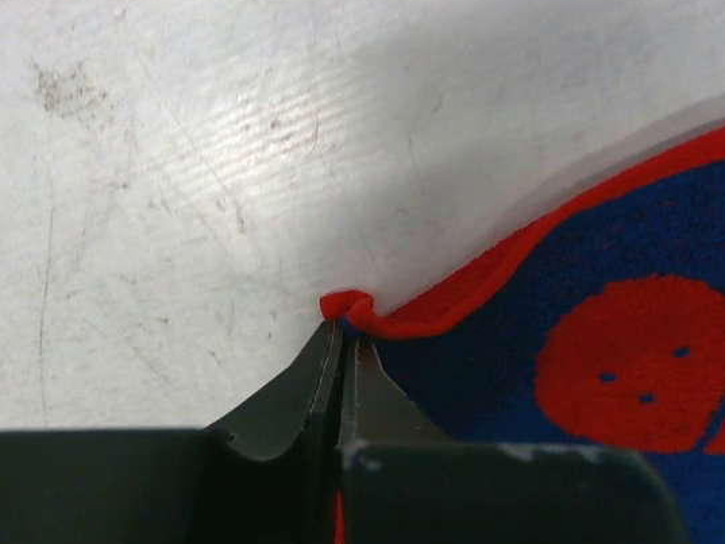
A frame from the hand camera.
true distance the spot at (x=689, y=199) to the spot at (x=485, y=432) = 8.3cm.
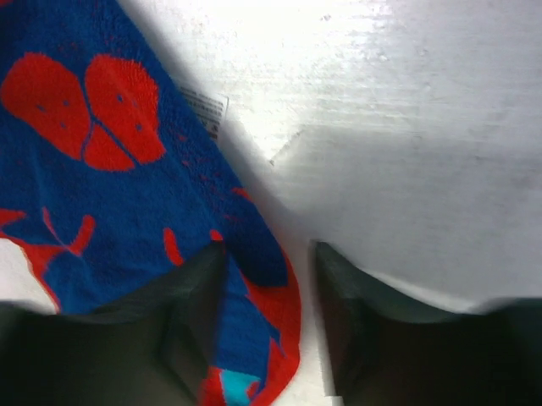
true distance the spot at (x=356, y=139) to the spot at (x=27, y=117) = 17.2cm.
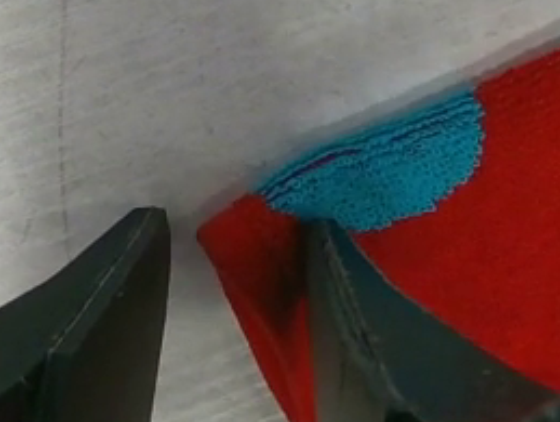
true distance the spot at (x=377, y=130) to the spot at (x=126, y=405) = 6.8cm.
